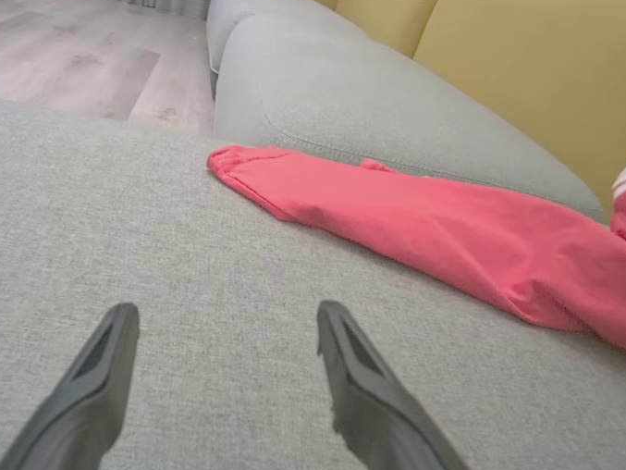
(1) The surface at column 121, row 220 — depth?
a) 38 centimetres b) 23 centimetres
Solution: b
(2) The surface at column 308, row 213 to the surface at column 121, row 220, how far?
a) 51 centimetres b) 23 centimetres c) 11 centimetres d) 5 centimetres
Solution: c
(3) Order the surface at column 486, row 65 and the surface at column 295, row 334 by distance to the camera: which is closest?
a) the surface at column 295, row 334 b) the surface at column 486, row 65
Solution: a
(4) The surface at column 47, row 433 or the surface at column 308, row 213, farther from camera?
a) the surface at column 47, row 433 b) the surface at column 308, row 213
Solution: b
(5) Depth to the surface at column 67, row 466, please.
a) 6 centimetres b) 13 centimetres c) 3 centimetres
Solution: a
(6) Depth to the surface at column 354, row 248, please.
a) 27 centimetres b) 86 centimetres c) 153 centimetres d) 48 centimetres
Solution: a
